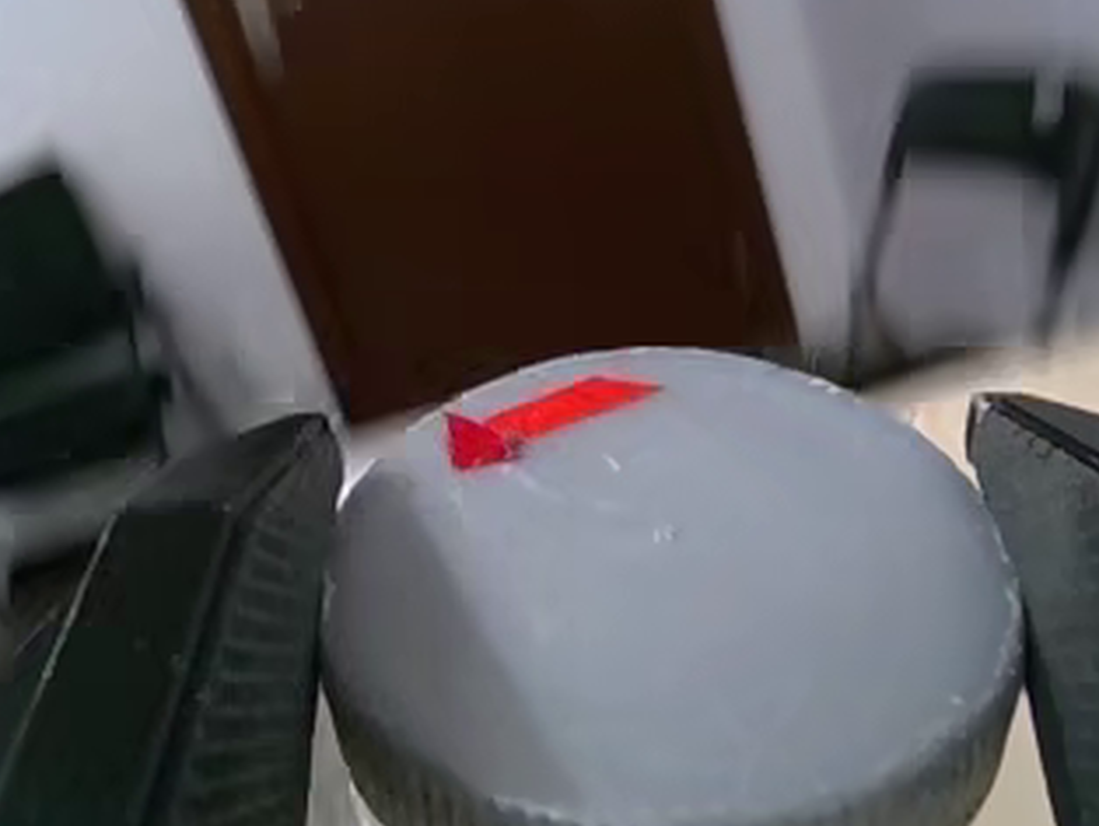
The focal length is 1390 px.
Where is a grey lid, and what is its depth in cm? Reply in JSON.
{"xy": [670, 670], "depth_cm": 8.4}
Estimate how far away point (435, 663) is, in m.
0.086
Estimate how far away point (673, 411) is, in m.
0.107
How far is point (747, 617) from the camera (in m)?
0.087
